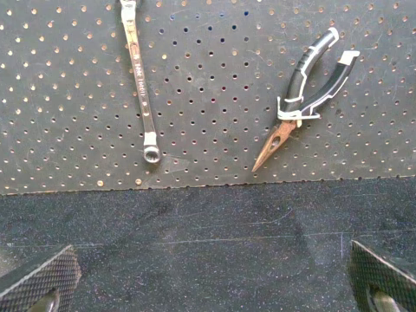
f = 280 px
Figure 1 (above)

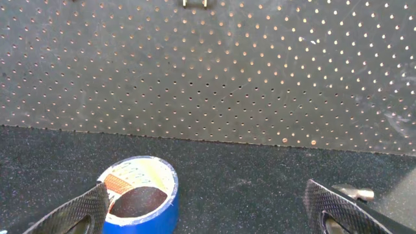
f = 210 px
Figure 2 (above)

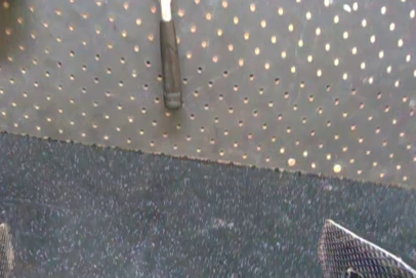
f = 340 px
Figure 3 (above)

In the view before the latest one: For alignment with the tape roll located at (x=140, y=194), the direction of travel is left.
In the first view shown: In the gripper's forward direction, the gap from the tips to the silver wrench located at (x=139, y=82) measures 9.2 inches.
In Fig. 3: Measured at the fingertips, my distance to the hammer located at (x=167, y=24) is 9.7 inches.
